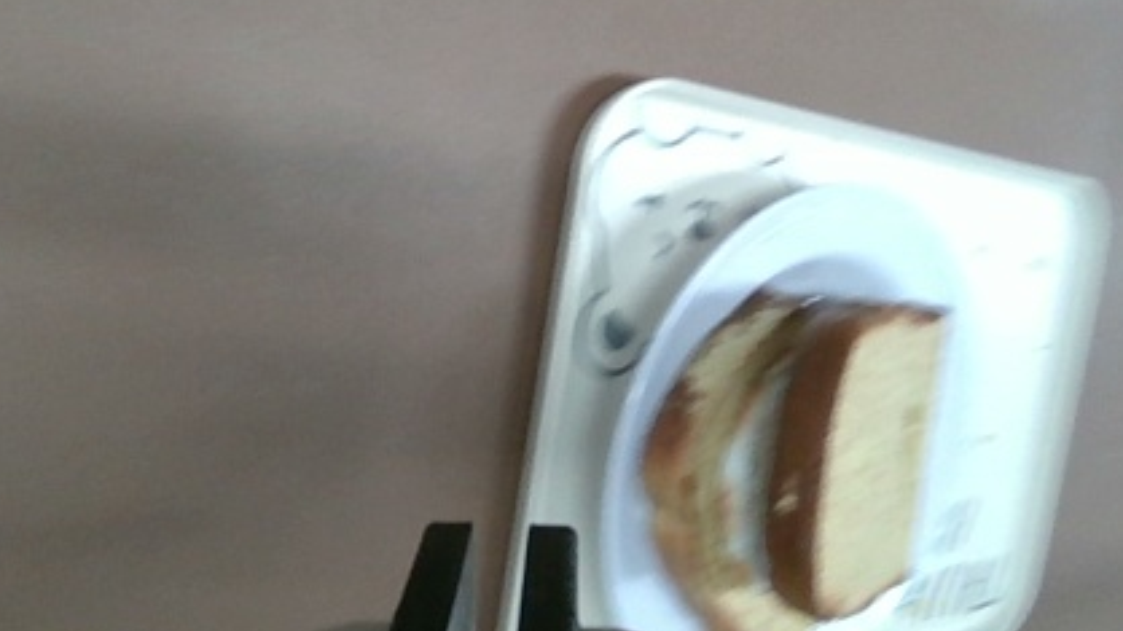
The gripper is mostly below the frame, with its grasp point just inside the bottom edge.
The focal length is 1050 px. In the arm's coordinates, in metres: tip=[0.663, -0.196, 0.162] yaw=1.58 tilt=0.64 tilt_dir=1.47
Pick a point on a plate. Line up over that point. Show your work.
Plate: pixel (836, 240)
Going straight down, the gripper lands at: (182, 382)
Offset right in the image: about 0.285 m
Offset up in the image: about 0.010 m
Image right, in the arm's axes = (cos(yaw), sin(yaw)) = (cos(1.58), sin(1.58)) = (-0.009, 1.000)
Image up, in the arm's axes = (-sin(yaw), cos(yaw)) = (-1.000, -0.009)
Move = offset right * image right + offset up * image up = 0.285 * (-0.009, 1.000) + 0.010 * (-1.000, -0.009) = (-0.013, 0.285) m
Goal = tip + move = (0.663, -0.196) + (-0.013, 0.285) = (0.650, 0.089) m
Length of the move = sqrt((-0.013)^2 + 0.285^2) = 0.285 m
Lined up before moving (within 0.02 m)? 0.285 >= 0.02, so no
